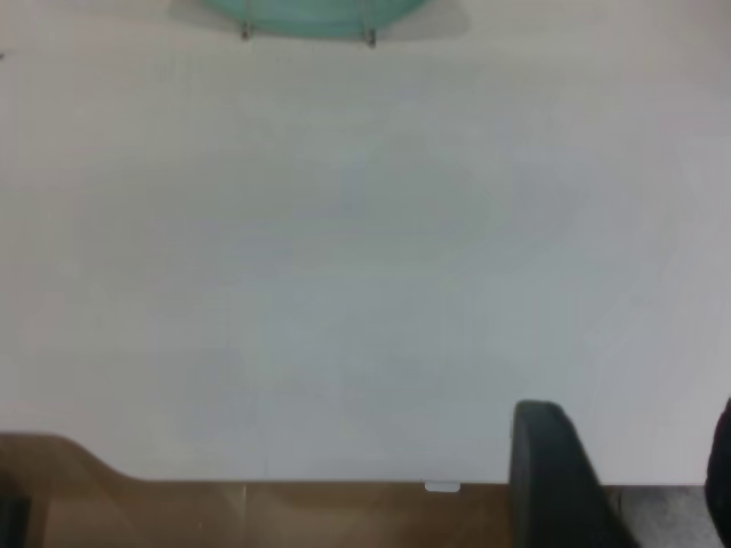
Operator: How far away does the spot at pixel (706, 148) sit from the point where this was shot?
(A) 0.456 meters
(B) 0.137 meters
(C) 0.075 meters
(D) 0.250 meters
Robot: A
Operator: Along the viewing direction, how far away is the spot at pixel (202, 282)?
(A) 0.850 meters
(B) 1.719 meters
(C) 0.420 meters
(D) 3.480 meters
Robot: C
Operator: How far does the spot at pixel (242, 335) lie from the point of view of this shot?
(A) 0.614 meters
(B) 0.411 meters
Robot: B
